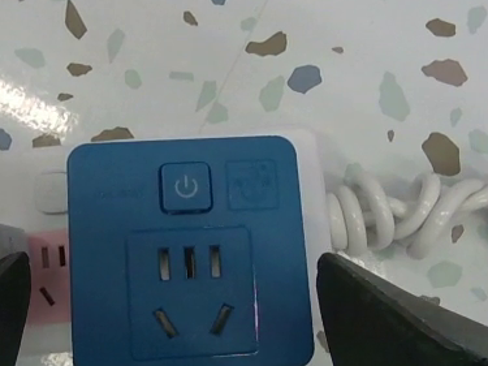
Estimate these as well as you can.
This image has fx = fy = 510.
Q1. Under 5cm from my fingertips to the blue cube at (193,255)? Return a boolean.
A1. true

